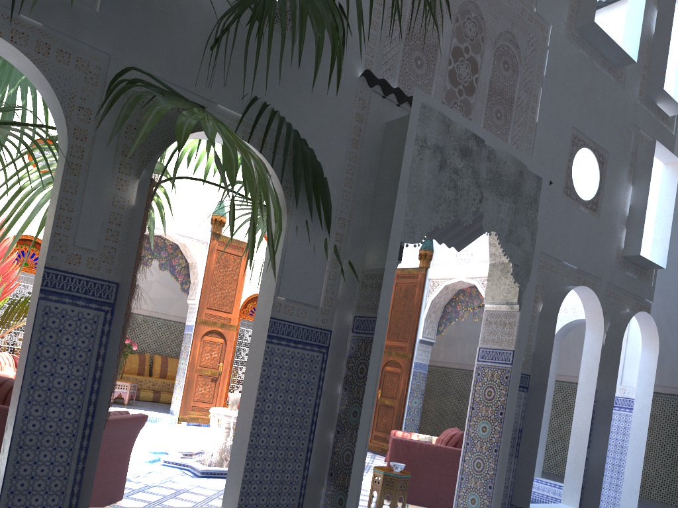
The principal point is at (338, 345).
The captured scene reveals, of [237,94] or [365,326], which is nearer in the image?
[237,94]

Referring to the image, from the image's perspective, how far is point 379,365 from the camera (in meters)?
2.92

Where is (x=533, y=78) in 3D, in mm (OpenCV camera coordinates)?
(1340, -1844, 3998)

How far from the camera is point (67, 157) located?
226cm

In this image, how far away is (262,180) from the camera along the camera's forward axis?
224 centimetres

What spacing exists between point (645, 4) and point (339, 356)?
13.9 feet

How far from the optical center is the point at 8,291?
540 centimetres

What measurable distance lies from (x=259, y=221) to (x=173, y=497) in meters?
1.86

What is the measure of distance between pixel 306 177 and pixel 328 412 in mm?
1218

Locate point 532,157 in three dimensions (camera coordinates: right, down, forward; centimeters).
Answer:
(135, -131, 404)

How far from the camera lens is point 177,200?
726 centimetres

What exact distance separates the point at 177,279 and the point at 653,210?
5.52 meters

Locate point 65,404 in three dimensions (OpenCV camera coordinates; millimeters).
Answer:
(-1086, 235, 2305)

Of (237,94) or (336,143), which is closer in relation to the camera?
(237,94)

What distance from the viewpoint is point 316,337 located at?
9.92ft

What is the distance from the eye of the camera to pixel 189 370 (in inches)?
292

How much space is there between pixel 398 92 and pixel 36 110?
194cm

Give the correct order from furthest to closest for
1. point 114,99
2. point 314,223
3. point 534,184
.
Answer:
point 534,184 > point 314,223 > point 114,99

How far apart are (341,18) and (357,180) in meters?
0.97

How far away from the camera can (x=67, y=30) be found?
7.29ft

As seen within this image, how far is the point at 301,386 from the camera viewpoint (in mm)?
2984

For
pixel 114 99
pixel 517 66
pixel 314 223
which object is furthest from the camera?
pixel 517 66

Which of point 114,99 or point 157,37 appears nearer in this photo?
point 114,99
